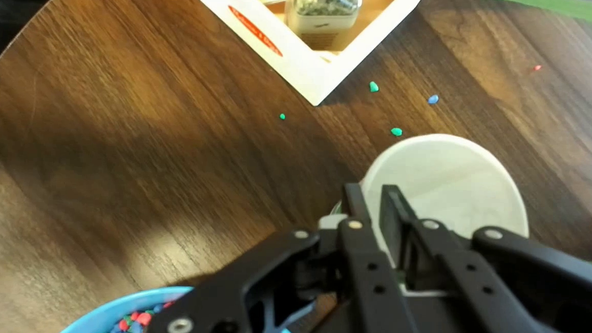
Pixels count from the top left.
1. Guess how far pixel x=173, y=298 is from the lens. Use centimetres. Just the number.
21.4
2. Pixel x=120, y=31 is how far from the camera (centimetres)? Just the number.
29.7
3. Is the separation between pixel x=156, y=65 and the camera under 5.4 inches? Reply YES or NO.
NO
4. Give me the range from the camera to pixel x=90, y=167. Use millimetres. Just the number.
276
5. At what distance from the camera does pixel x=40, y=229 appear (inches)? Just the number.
10.4
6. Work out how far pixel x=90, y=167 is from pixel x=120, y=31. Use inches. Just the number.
4.3
